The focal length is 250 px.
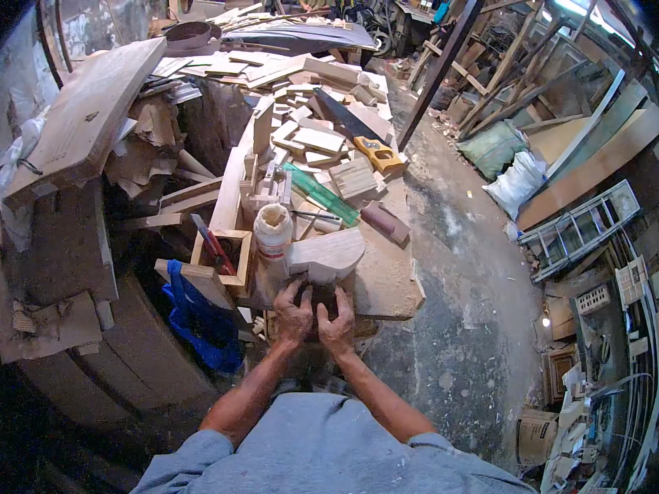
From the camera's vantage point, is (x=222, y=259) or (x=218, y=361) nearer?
(x=222, y=259)

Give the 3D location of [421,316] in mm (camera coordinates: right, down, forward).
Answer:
(614, 462, 1565)

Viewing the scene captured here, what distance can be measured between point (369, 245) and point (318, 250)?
0.608 feet

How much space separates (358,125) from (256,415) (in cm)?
83.6

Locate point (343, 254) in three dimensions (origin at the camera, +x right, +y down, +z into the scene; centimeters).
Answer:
(2.7, 1.6, 50.0)

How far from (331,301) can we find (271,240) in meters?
0.184

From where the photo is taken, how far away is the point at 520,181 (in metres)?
1.823

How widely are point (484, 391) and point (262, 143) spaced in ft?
6.536

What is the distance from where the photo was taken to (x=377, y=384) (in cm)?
40.3

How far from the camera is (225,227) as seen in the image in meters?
0.494

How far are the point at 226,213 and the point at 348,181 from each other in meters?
0.326

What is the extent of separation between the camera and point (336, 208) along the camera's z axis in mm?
652

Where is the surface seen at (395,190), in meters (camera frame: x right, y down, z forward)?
(0.196, -0.171, 0.727)

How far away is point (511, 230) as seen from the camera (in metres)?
2.026

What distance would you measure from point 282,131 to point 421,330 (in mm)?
1406

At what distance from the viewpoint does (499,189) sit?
202.1cm

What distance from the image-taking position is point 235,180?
0.543 meters

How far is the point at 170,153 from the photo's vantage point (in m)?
0.723

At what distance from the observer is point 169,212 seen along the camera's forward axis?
0.707 meters
